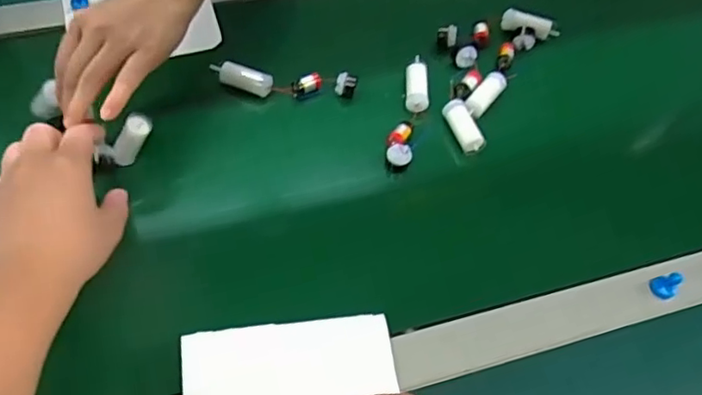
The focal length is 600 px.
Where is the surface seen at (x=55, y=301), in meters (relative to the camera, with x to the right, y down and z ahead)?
(-0.186, 0.065, 0.362)

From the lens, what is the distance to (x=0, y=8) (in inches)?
25.03

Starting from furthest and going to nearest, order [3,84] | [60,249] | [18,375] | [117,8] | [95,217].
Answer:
[3,84]
[117,8]
[95,217]
[60,249]
[18,375]

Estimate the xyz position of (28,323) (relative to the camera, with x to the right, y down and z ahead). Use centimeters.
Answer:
(-19.1, 7.5, 33.8)

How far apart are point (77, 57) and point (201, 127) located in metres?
0.157

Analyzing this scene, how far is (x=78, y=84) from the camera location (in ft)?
1.467

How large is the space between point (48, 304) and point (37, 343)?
2.6 cm

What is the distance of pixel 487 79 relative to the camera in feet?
1.985

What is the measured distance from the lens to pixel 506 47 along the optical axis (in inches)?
25.58

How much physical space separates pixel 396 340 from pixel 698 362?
0.223 m

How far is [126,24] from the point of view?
0.458m

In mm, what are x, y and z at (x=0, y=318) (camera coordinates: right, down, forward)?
(-203, 70, 330)

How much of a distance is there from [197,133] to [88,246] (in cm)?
21.3

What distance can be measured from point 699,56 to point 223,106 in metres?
0.713

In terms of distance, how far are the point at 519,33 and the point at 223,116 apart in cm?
32.6

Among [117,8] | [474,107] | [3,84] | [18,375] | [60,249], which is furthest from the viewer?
[3,84]

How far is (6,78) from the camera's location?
26.09 inches

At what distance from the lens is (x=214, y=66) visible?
58.3 centimetres

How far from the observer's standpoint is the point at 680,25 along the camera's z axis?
0.916 metres

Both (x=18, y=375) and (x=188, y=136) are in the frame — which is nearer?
(x=18, y=375)

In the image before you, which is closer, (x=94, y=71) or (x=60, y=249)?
(x=60, y=249)

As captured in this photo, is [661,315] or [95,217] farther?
[661,315]

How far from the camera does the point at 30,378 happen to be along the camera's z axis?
32.6 cm
